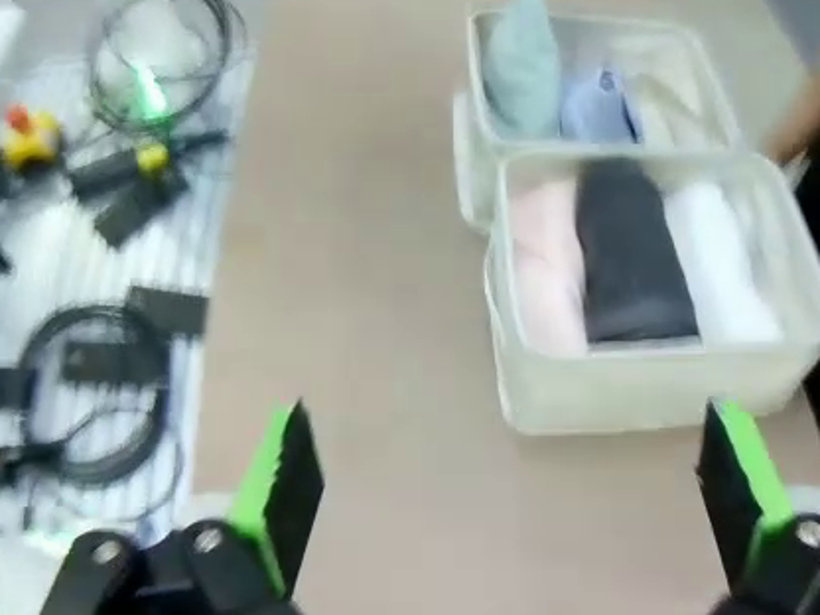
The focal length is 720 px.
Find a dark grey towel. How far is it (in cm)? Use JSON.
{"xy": [637, 300], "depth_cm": 56.5}
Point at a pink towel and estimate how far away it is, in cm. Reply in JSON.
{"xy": [548, 269], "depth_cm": 64.3}
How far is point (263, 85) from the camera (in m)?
0.884
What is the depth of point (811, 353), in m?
0.568
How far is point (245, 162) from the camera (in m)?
0.798
